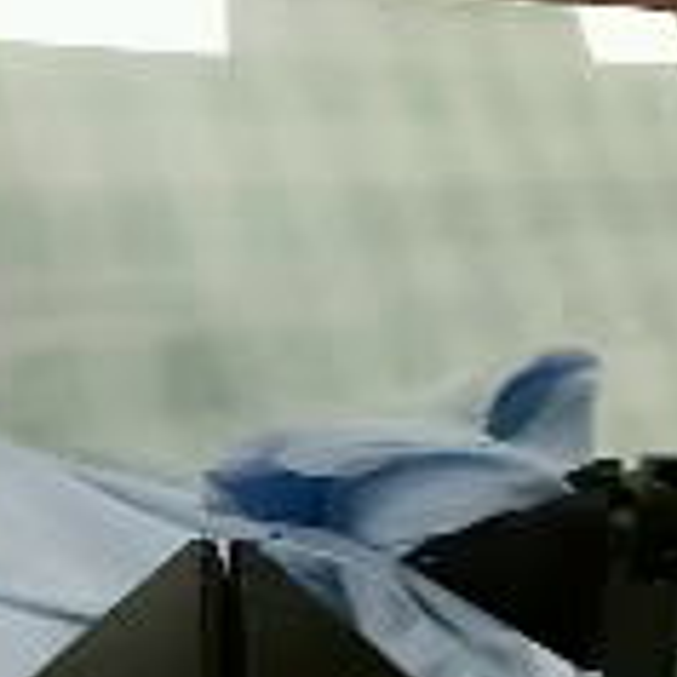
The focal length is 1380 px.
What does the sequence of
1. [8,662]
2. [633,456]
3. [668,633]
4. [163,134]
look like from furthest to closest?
1. [633,456]
2. [163,134]
3. [8,662]
4. [668,633]

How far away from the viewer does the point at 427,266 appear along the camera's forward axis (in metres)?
0.786

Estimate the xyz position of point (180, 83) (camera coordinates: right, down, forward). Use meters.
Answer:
(-0.081, -0.132, 0.711)

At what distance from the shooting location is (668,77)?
1.048m

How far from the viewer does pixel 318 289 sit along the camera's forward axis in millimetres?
722

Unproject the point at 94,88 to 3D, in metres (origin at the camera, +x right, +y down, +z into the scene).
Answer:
(-0.119, -0.122, 0.672)

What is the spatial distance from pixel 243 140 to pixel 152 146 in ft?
0.204

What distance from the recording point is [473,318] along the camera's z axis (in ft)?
2.612

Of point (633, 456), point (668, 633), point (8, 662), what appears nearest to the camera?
point (668, 633)

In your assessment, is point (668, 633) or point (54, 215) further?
point (54, 215)

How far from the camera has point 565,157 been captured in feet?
3.017

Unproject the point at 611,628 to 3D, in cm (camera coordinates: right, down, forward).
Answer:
(8.6, 9.2, 44.0)

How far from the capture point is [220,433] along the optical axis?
0.644 metres

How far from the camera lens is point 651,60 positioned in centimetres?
104.1

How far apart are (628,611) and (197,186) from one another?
34.3 centimetres

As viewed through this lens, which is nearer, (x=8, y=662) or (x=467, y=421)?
(x=8, y=662)

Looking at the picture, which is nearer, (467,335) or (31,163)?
(31,163)

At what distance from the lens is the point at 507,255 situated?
839 millimetres

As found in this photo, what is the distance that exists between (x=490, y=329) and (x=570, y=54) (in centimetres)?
26.5

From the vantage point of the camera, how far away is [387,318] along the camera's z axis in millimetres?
749

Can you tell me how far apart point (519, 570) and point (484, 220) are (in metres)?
0.411

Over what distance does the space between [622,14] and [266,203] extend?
17.14 inches

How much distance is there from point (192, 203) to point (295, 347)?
0.089 m
